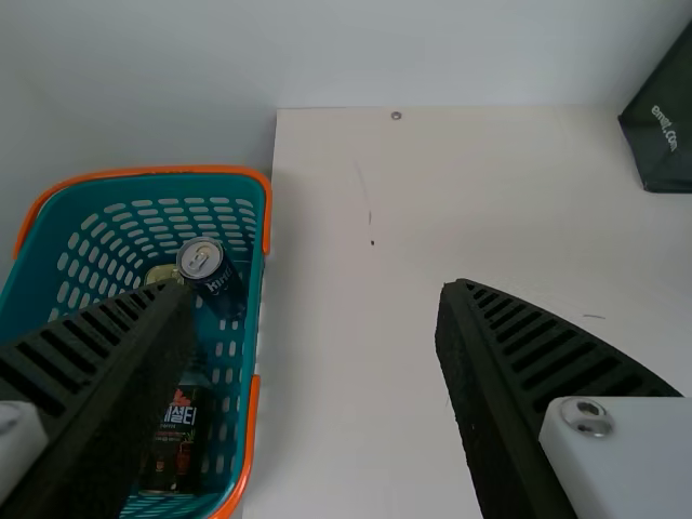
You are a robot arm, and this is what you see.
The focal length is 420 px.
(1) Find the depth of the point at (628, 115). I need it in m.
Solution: 0.562 m.
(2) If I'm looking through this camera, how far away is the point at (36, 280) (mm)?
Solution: 448 mm.
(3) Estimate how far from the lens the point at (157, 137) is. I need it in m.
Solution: 0.644 m.
